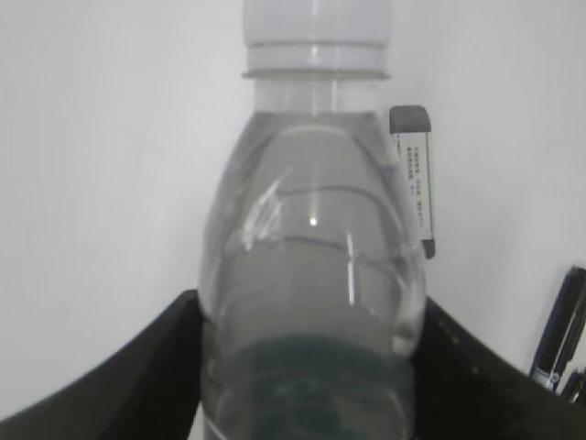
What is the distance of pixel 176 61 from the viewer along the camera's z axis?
181mm

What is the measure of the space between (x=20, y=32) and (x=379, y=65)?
142 mm

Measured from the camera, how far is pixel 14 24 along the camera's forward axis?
17.7cm

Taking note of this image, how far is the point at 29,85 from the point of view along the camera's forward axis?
0.18 m

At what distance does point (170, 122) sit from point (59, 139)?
4.5cm

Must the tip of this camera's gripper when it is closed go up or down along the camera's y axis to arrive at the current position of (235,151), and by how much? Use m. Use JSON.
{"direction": "up", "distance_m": 0.057}

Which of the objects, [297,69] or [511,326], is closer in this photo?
[297,69]

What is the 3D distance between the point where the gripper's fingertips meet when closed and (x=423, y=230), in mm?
89

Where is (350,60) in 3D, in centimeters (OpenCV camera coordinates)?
(2.3, -5.8, 18.4)

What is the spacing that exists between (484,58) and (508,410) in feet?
0.51

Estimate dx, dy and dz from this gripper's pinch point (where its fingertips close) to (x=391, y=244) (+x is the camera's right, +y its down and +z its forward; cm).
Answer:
(3.8, -1.9, 6.8)

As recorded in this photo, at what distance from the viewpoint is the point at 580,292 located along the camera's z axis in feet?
0.64

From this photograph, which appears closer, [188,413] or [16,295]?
[188,413]

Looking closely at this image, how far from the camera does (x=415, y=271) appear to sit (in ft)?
0.63

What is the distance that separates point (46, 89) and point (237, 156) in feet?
0.26

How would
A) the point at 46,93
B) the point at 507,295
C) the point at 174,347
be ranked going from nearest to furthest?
the point at 174,347, the point at 46,93, the point at 507,295

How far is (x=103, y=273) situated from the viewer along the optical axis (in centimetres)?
19.3

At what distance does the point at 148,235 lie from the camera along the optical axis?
192mm

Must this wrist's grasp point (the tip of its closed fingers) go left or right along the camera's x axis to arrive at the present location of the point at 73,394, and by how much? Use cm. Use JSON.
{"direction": "left", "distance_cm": 3.8}

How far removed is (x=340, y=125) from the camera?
18.8cm

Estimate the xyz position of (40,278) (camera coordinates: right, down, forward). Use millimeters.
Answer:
(-107, 31, 192)

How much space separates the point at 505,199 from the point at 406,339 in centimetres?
11.1

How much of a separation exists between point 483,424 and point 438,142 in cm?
13.9

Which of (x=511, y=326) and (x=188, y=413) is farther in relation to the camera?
(x=511, y=326)

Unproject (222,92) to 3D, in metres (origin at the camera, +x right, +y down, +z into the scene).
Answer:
(-0.029, -0.046, 0.184)

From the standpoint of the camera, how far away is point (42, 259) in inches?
7.53

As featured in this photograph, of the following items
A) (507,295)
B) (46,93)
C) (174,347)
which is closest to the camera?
(174,347)
